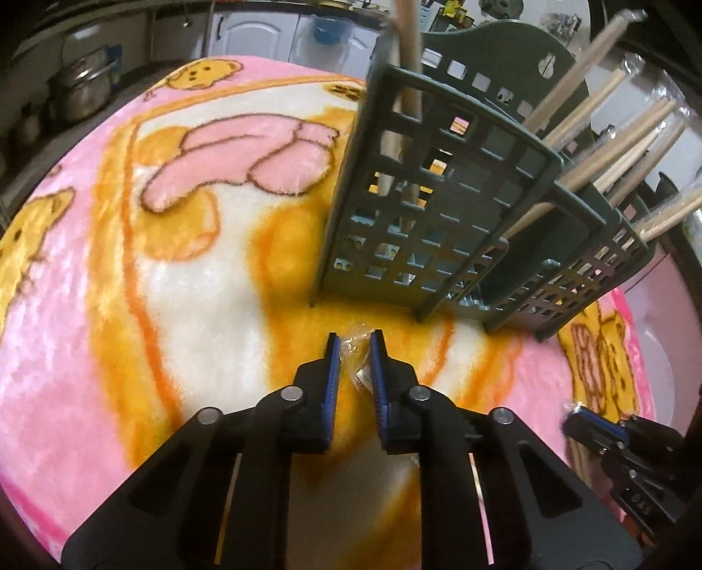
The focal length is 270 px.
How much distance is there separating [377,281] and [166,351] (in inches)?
3.96

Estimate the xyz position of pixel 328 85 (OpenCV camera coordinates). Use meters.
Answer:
(-0.035, -0.306, 0.347)

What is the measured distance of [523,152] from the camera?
2.46 inches

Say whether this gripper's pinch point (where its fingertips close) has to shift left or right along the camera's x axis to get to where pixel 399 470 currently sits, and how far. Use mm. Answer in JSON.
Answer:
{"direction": "right", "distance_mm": 21}

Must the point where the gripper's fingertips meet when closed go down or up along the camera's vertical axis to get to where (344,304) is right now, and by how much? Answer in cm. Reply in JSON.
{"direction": "up", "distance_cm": 2.2}

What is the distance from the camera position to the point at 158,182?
145 mm

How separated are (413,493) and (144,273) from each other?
0.166 metres

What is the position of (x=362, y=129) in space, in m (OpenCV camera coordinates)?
(0.003, -0.039, 0.063)

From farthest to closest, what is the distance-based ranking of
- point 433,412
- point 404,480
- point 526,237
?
point 526,237 > point 404,480 > point 433,412

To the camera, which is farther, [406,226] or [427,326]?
[427,326]

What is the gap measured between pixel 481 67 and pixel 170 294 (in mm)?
189

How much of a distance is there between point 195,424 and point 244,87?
0.384 meters

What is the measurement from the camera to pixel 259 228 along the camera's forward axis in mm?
146

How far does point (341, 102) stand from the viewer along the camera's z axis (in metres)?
0.302

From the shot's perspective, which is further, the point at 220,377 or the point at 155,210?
the point at 155,210

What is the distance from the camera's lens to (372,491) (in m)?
0.086

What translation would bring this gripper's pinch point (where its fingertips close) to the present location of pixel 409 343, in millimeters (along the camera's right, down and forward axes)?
(30, -3, 1)

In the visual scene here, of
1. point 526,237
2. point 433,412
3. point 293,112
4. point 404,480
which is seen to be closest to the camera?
point 433,412

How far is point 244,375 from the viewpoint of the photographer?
0.332 ft

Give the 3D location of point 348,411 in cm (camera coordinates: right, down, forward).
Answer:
(-0.1, 5.6, 10.5)

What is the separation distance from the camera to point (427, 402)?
74 mm

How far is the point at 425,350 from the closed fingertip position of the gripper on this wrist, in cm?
3.9

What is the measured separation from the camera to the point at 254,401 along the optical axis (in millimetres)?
96

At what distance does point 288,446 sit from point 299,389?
0.067 feet

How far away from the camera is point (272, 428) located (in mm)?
64
